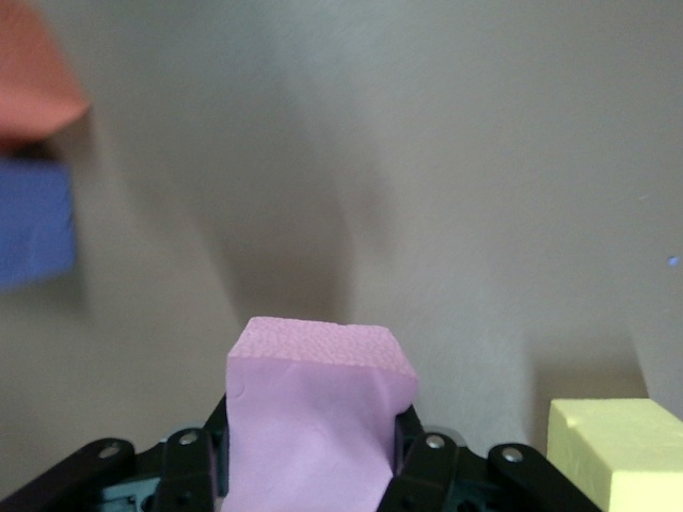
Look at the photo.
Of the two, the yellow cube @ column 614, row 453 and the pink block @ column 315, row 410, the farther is the yellow cube.
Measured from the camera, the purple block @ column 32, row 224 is 211 mm away.
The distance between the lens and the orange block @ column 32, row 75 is 195 mm.
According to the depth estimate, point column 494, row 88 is 217 mm from the camera.
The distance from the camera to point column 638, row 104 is 215 mm.
